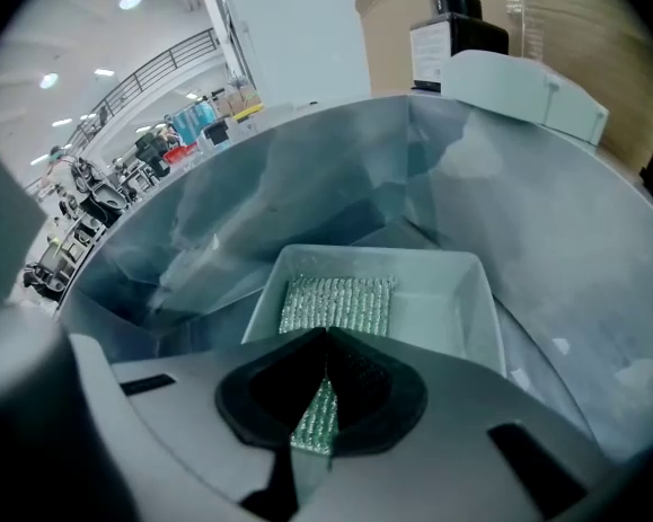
What is the depth value of point (177, 264), in centimeters?
roughly 11.0 centimeters
What's the depth to the loose scrubber at (337, 300), in centimeters?
roughly 13.2 centimeters
Which has the lower depth value, the pan at (443, 307) or point (192, 170)?
point (192, 170)
Point (406, 244) or point (389, 155): which one is farther away from the camera?
point (406, 244)
